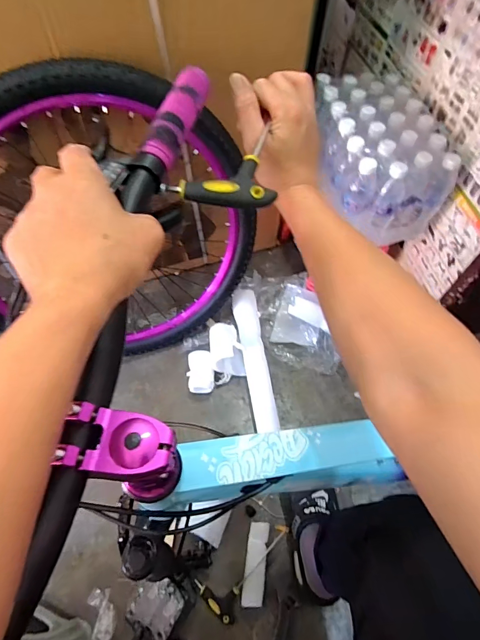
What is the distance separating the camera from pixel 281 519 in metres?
0.841

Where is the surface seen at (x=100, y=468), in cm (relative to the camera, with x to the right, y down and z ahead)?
(-8.6, 9.2, 23.7)

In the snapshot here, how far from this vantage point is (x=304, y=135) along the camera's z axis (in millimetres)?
382

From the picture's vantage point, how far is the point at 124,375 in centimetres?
101.6

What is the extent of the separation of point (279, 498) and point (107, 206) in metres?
0.790

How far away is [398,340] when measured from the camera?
26.9 centimetres

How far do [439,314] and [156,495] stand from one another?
0.848 ft

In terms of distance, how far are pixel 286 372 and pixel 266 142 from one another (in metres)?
0.730

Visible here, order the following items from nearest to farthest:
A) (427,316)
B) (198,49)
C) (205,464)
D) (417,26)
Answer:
1. (427,316)
2. (205,464)
3. (198,49)
4. (417,26)

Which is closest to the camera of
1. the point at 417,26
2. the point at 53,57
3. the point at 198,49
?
the point at 53,57

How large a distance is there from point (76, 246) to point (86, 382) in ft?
0.316

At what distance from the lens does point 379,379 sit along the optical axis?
27.1 cm

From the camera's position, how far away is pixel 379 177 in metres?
0.764

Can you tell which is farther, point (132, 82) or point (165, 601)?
point (165, 601)

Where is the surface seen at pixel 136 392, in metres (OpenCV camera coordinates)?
(-0.271, 0.191, 1.005)

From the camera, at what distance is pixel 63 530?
0.230m

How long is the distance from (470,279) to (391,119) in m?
0.385

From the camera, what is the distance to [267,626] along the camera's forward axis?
0.743 metres

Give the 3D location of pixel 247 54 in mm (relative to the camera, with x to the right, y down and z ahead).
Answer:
(13, -493, 711)

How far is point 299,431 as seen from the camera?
0.383 m

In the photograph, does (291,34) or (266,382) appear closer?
(291,34)

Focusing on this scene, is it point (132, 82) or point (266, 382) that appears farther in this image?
point (266, 382)

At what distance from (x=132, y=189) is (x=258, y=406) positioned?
0.724 meters
